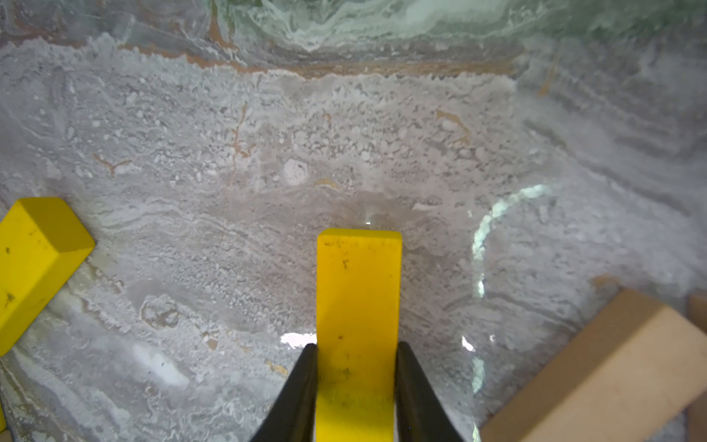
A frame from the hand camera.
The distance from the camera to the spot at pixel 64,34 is 11.2 centimeters.
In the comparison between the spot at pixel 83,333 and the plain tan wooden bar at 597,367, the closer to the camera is the plain tan wooden bar at 597,367.
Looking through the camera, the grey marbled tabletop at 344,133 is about 9.7 centimeters away.
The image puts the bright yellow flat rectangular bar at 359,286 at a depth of 8.6 centimeters.
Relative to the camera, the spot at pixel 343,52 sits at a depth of 9.4 centimeters.
